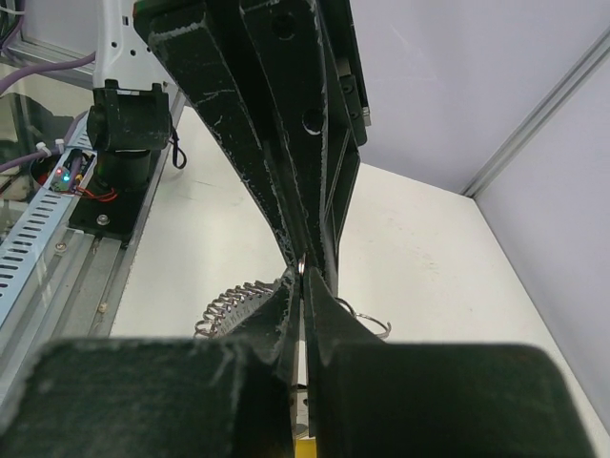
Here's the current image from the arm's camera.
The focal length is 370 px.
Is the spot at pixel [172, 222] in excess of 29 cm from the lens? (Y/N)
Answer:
Y.
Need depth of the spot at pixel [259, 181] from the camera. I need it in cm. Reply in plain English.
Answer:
14.7 cm, roughly.
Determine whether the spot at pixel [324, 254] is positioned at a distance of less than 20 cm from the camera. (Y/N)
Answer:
Y.
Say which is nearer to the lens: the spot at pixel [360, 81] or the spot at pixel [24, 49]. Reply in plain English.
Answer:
The spot at pixel [360, 81] is closer.
